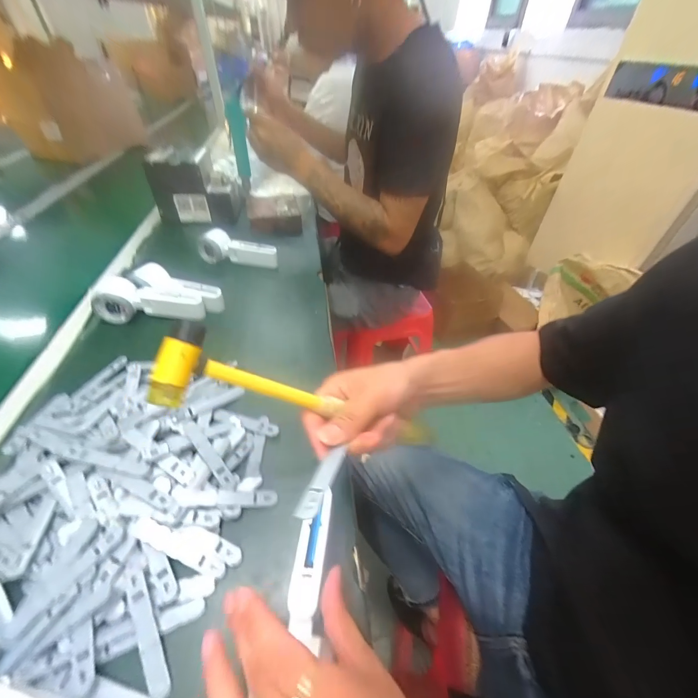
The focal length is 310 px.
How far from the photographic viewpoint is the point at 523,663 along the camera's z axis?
35.4 centimetres

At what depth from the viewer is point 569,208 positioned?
4.539ft

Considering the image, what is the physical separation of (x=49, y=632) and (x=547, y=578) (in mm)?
476

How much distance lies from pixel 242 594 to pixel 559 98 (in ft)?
7.899

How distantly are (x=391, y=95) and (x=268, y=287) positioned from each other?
0.526m

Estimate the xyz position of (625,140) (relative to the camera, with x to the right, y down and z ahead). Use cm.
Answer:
(106.2, -80.1, 120.8)

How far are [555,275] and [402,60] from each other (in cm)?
108.6

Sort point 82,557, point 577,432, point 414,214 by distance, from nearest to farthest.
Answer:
point 82,557 < point 414,214 < point 577,432

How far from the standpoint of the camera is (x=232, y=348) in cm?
76.8

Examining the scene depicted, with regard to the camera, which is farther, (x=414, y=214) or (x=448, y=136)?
(x=448, y=136)

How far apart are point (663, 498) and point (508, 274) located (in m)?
1.545

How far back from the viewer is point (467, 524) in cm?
48.1

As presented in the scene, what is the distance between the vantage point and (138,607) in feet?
0.879

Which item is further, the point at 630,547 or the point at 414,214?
the point at 414,214

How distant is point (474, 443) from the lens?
1.283 meters

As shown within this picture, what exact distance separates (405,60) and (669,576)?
85.7 cm

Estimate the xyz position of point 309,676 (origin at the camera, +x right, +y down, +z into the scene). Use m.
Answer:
(-0.022, 0.185, 0.178)

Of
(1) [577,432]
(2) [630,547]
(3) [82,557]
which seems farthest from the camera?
(1) [577,432]

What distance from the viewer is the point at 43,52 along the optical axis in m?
1.075

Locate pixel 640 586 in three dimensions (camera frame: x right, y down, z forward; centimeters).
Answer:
(26.8, 21.8, 28.9)

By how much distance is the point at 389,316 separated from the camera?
36.29 inches

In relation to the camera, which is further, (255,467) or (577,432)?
(577,432)

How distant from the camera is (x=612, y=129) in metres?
1.208
